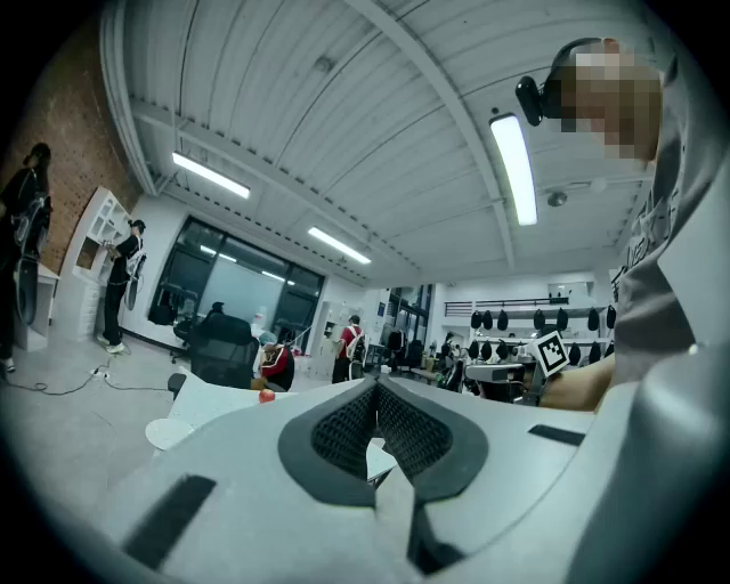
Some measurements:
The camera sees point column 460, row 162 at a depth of 135.0 cm.
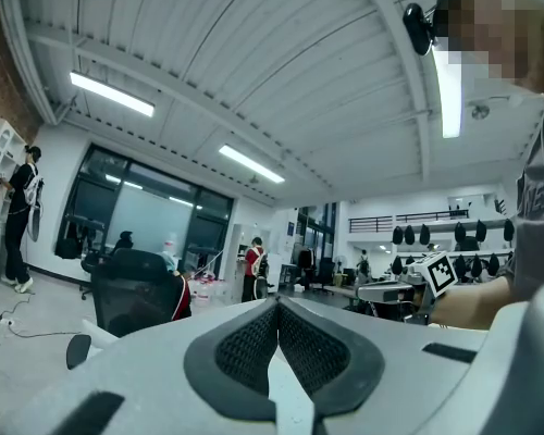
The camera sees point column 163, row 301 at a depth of 83.5 cm.
